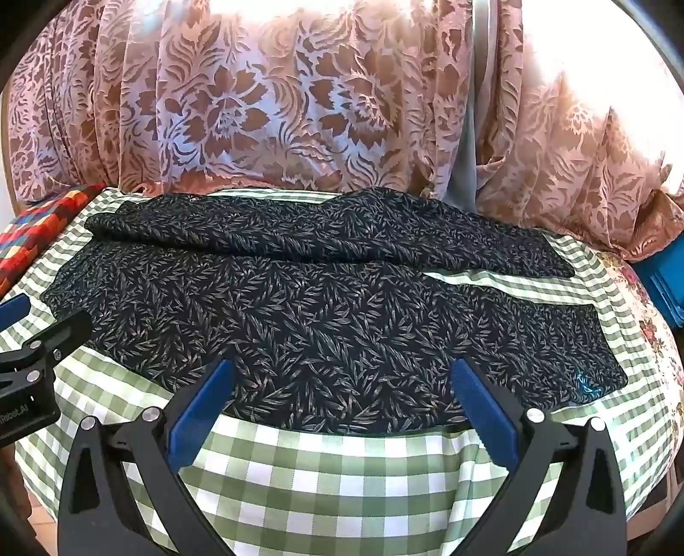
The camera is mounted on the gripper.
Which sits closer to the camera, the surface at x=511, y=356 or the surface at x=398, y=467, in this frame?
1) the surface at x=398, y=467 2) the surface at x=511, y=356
1)
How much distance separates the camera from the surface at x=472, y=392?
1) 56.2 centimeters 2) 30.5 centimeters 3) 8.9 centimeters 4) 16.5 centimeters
3)
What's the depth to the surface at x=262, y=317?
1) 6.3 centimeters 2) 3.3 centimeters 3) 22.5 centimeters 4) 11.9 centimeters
3)
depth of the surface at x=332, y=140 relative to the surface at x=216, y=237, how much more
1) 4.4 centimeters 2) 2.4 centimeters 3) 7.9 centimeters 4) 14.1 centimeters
4)
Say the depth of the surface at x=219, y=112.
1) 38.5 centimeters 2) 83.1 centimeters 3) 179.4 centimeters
1)
